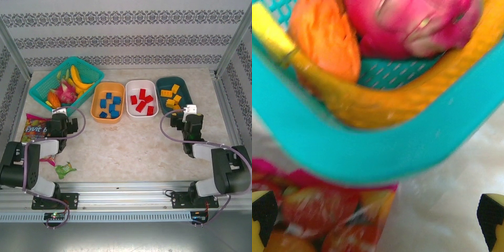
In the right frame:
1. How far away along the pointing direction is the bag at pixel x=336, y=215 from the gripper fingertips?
1cm
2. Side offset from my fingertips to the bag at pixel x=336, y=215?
left 2cm
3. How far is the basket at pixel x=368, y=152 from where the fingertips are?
5cm
